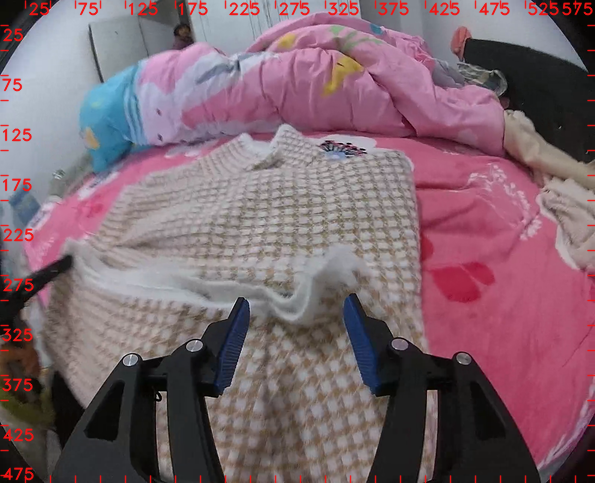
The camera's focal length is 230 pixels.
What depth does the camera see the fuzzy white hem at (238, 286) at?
15.5 cm
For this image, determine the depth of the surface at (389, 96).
35.6 cm
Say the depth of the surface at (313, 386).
12.6 cm
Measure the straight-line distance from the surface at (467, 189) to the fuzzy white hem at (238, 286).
32.1 cm
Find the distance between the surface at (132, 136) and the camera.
53.7 cm
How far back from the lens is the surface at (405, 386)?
5.5 cm
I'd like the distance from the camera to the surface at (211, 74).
37.1 cm
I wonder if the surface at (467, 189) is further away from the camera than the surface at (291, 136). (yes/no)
No
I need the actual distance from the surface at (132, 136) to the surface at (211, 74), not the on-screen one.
37.9 cm
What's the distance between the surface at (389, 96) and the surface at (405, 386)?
47.9 cm
